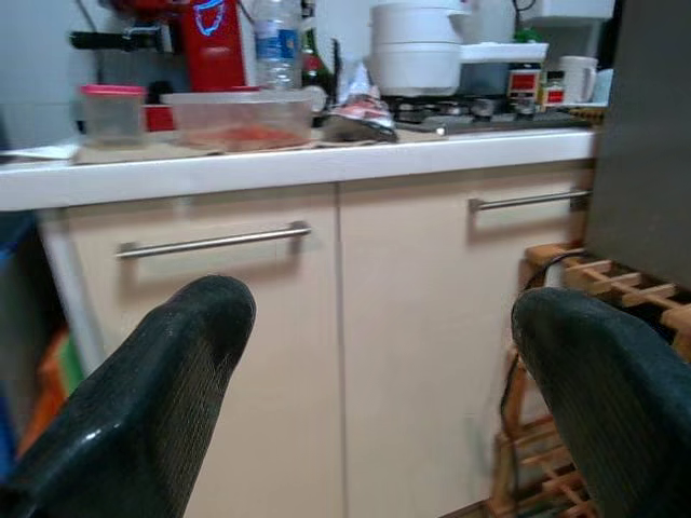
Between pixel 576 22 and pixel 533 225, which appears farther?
pixel 576 22

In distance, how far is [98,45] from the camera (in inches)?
29.84

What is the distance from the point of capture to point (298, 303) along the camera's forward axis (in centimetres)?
54.9

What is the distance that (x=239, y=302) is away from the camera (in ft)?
0.31

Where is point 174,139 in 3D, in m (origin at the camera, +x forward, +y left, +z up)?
(0.573, 0.224, 0.156)

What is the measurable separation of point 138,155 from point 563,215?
1.856 ft

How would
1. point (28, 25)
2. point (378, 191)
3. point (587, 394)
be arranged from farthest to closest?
point (28, 25) > point (378, 191) > point (587, 394)

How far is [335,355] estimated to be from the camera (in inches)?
23.55

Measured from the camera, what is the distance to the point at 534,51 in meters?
0.89

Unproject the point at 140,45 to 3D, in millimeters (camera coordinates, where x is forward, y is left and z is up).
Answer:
(764, 357, 371)

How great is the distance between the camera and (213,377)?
0.274 feet

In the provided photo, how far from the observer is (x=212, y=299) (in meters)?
0.08

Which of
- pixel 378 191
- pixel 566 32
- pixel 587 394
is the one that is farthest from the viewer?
pixel 566 32

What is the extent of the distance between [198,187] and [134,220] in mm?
71

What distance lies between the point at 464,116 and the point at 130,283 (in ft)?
1.67

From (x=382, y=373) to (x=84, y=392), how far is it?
60.3 centimetres

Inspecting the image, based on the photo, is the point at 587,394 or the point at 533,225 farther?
the point at 533,225

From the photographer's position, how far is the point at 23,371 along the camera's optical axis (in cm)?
43.8

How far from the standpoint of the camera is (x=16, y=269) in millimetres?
452

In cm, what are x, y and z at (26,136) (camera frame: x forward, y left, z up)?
(82.8, 60.0, 23.2)

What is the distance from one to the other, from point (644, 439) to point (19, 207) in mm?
486

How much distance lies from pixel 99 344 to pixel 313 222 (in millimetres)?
267
